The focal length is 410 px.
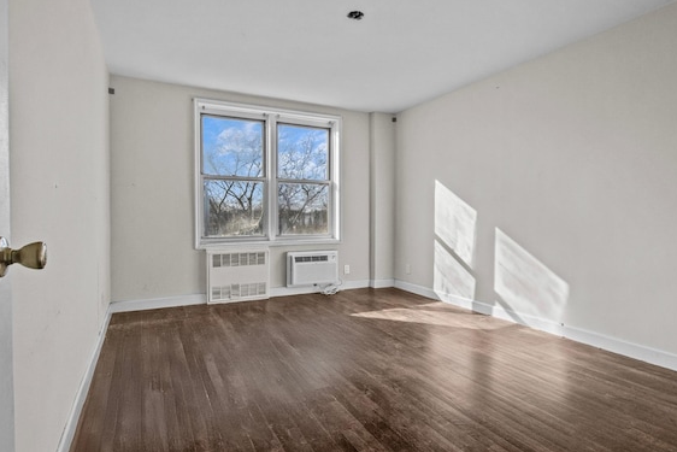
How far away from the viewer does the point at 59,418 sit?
1.82 meters

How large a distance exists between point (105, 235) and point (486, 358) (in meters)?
3.48

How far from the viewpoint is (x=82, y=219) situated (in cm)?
249

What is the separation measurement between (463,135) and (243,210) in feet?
9.29

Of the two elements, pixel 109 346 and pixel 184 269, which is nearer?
pixel 109 346

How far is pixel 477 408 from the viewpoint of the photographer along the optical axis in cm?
225

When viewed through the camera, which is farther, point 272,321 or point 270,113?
point 270,113

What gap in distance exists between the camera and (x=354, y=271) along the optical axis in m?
5.84

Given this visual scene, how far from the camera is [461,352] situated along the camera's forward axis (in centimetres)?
316

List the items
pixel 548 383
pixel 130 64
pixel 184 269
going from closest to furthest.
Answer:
pixel 548 383
pixel 130 64
pixel 184 269

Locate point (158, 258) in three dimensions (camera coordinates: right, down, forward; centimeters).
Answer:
(-201, 36, 463)

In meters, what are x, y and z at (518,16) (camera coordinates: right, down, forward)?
(1.33, -1.55, 2.94)

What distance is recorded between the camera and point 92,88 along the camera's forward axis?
3.01 meters

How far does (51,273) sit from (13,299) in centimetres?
57

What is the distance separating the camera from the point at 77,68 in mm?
2414

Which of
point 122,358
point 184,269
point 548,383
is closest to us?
point 548,383

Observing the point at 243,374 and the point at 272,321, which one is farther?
the point at 272,321

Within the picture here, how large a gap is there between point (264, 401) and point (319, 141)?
3995 mm

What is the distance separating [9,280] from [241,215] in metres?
4.54

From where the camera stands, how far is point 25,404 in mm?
1332

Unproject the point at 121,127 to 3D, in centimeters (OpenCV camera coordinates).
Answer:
(-232, -106, 444)

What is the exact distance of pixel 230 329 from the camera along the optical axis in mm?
3813

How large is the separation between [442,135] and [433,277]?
1792 mm
